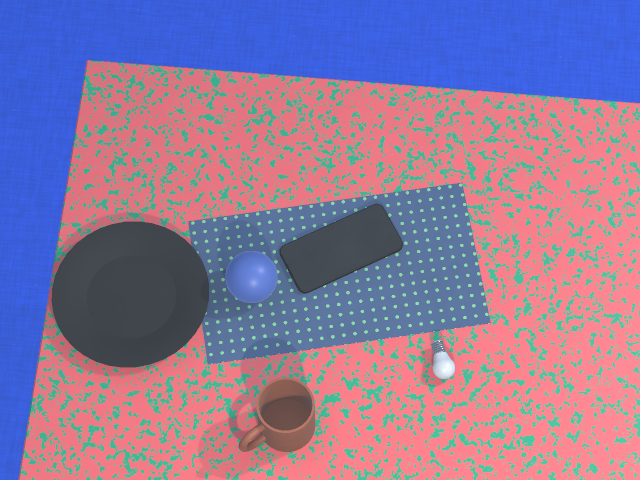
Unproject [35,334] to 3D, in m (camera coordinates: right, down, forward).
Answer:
(-0.482, 0.160, 3.132)

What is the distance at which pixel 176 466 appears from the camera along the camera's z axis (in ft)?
7.527

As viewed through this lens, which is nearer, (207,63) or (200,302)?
(200,302)

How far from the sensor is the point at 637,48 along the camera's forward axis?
3347mm

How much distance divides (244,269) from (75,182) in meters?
0.284

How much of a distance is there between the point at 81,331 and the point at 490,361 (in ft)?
1.712

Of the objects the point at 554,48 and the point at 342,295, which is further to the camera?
the point at 554,48

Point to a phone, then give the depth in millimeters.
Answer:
[341, 248], 2402 millimeters

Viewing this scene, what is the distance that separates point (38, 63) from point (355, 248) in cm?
114.2

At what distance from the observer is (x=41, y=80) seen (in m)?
3.329

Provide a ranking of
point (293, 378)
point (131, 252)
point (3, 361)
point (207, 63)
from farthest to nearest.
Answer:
point (207, 63) → point (3, 361) → point (131, 252) → point (293, 378)

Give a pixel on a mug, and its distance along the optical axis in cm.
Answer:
(282, 416), 231.5 cm

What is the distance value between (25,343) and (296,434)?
1001 mm

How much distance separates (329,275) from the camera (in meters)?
2.386

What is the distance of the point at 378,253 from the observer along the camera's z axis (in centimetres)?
239.8

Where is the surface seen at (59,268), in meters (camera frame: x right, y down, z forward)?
(-0.336, 0.037, 2.385)

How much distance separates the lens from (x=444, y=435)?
7.572ft

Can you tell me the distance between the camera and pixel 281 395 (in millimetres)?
2309

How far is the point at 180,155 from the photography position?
246.7 cm
